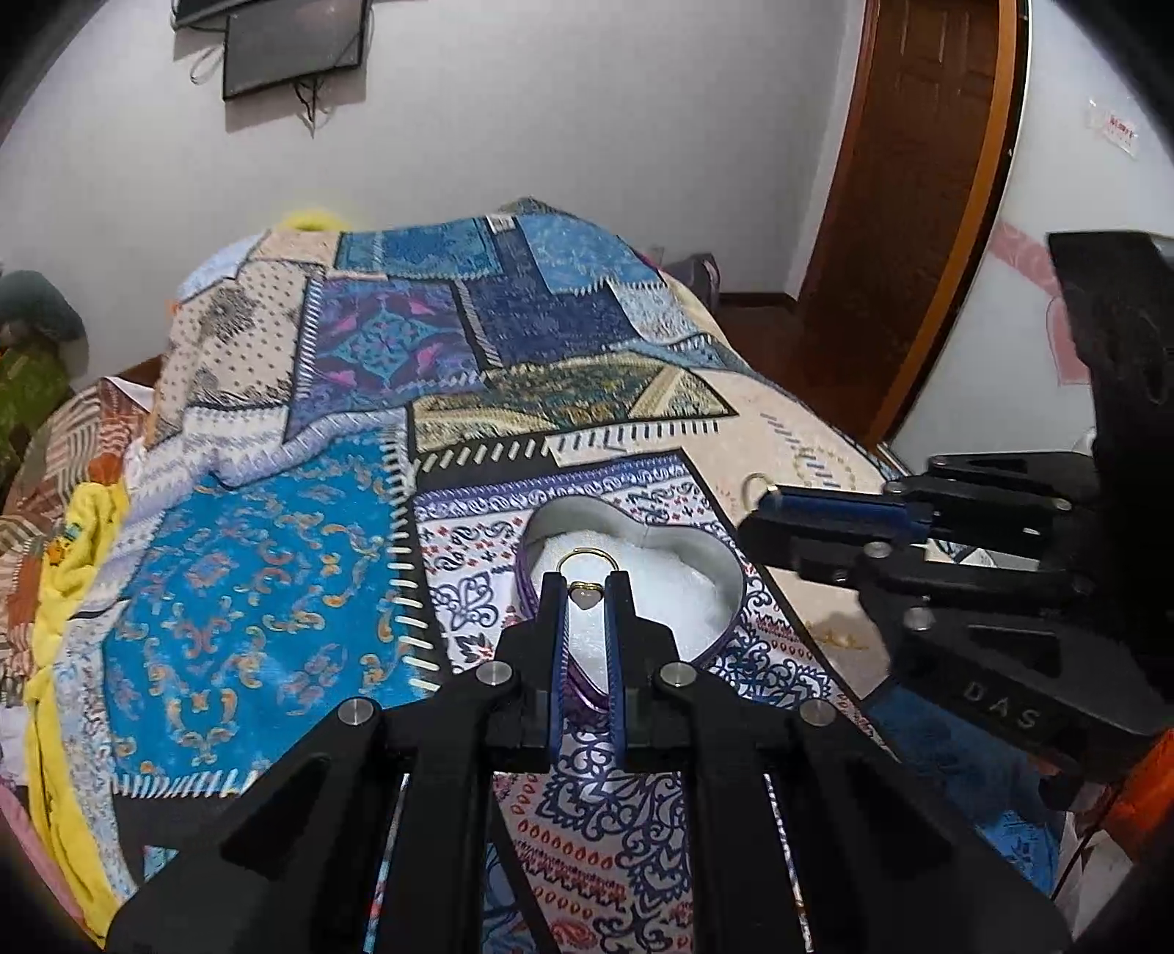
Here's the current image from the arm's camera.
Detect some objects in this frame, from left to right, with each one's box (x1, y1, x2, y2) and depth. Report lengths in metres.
- patchwork bedspread: [53, 203, 886, 952], 0.290 m
- yellow cloth: [278, 209, 350, 231], 0.968 m
- heart-shaped metal tin: [515, 495, 745, 712], 0.207 m

